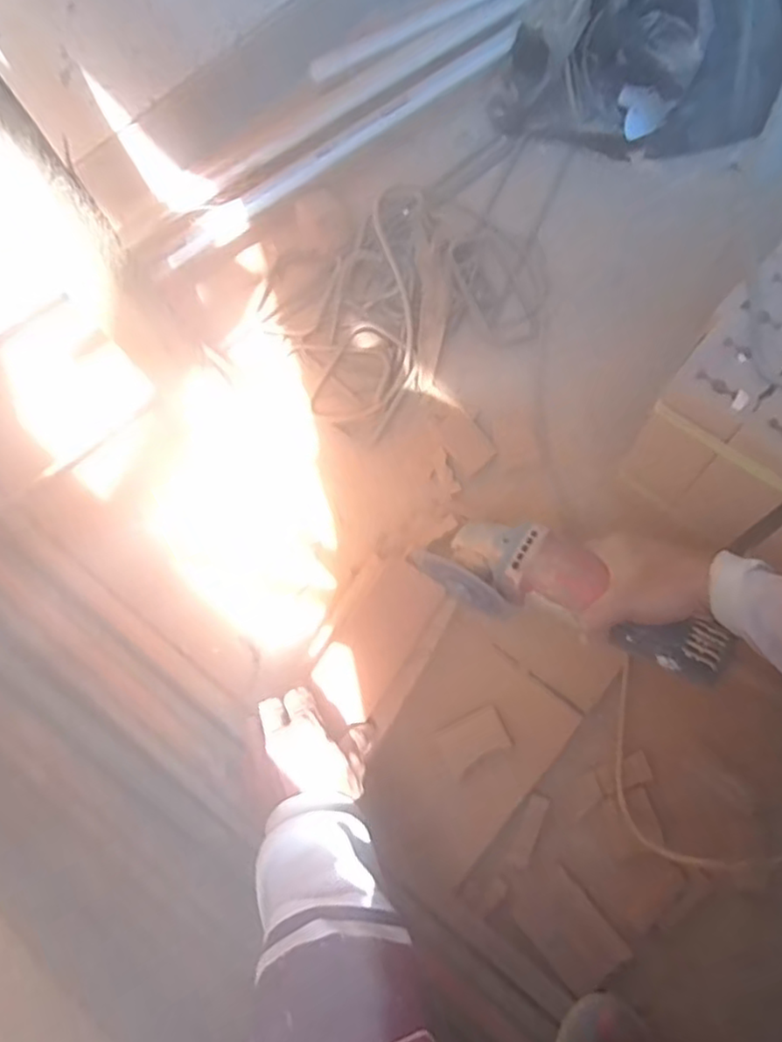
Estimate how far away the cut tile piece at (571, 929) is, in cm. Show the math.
Endpoints: (520, 872), (608, 978)
Physical span ≈ 12.1 cm
Span in the image = √((608 − 520)² + (978 − 872)²) = 138 px
Focal length ≈ 670 px
Depth = focal length × physical span / span in the image = 670 × 12.1 / 138 = 58.7 cm
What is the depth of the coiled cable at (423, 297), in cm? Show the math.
Endpoints: (310, 399), (539, 258)
Physical span ≈ 30.1 cm
Span in the image = √((539 − 310)² + (399 − 258)²) = 269 px
Depth = focal length × physical span / span in the image = 670 × 30.1 / 269 = 75.0 cm
